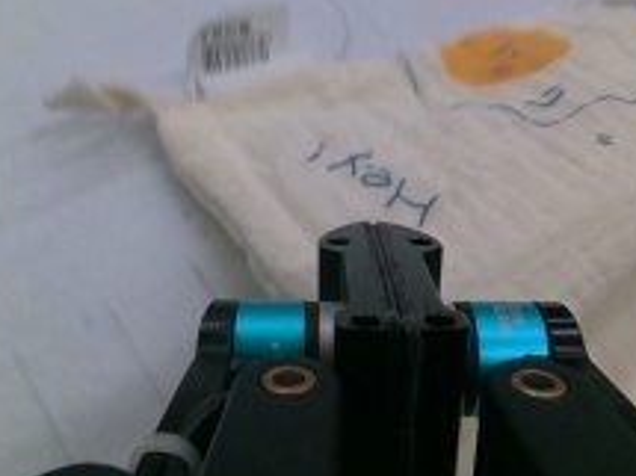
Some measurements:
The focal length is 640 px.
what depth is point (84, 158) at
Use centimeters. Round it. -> 15 cm.
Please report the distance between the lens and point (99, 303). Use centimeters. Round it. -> 13 cm.
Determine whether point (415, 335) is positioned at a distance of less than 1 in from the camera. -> No.
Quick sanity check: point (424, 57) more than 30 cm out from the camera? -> No.
